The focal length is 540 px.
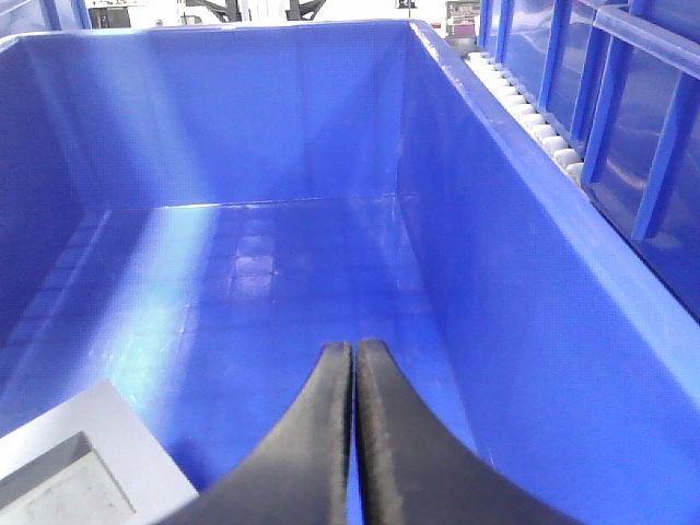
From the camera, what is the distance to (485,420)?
0.994 feet

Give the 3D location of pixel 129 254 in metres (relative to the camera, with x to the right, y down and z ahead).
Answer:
(-0.198, 0.009, 0.491)

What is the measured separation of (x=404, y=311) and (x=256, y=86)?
24.4 cm

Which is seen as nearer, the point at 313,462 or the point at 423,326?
the point at 313,462

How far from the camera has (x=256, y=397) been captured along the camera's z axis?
353 millimetres

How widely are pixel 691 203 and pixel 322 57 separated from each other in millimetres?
317

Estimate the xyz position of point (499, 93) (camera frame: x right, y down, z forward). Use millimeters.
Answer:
(217, -219, 785)

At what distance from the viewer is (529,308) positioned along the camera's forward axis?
238mm

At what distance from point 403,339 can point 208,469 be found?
0.515ft

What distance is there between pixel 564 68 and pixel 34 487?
0.611 metres

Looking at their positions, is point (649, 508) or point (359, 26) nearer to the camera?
point (649, 508)

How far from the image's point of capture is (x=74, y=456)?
238mm

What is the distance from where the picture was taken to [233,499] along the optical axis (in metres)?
0.063

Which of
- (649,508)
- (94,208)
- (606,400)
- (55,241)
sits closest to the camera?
(649,508)

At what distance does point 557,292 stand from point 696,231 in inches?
9.84

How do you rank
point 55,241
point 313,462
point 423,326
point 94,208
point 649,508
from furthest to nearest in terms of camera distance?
point 94,208
point 55,241
point 423,326
point 649,508
point 313,462

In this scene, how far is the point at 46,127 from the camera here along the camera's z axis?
1.583 ft

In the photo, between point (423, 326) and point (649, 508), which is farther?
point (423, 326)

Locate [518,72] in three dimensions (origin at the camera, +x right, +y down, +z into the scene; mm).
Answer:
(237, -240, 760)

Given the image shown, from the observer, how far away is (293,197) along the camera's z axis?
55.9 centimetres

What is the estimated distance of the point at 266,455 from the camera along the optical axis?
74mm

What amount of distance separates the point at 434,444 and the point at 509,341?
0.655 ft

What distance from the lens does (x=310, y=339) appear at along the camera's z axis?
39.5 centimetres
